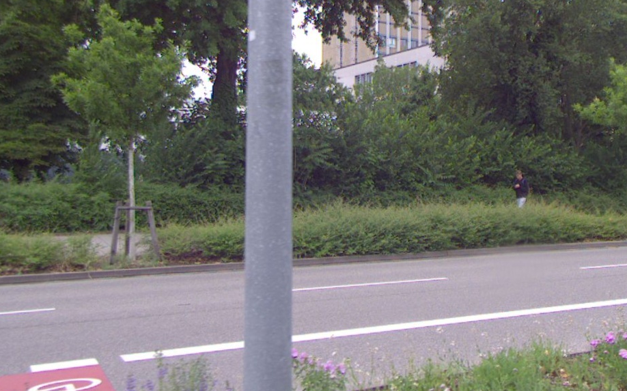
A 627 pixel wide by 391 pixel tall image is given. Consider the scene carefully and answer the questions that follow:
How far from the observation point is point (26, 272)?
11219 millimetres

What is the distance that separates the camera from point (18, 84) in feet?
85.9

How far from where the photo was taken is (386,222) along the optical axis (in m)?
14.3

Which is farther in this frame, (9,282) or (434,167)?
(434,167)

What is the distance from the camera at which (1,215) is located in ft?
55.9

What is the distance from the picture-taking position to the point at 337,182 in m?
21.4

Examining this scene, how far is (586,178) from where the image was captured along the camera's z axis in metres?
27.5

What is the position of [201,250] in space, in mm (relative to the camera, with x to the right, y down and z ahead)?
(-2078, 1000, 12824)

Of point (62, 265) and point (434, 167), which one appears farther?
point (434, 167)

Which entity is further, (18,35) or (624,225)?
(18,35)

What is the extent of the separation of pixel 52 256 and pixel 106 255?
95cm

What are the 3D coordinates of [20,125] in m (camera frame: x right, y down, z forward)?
(-10.98, -2.54, 25.76)

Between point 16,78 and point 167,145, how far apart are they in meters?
10.5

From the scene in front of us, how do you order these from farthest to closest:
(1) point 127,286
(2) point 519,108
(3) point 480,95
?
(3) point 480,95
(2) point 519,108
(1) point 127,286

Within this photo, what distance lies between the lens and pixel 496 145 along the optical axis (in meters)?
24.8

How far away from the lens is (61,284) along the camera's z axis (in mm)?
10477

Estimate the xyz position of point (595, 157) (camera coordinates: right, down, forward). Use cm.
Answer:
(1197, -151, 2789)

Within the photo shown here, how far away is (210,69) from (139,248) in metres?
16.6

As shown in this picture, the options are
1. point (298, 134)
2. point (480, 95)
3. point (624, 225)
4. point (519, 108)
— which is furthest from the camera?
point (480, 95)

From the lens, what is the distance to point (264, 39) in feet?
8.99

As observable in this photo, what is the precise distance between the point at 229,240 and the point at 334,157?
9094 mm

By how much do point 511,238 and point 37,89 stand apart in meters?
19.1

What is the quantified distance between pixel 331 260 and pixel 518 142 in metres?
14.3
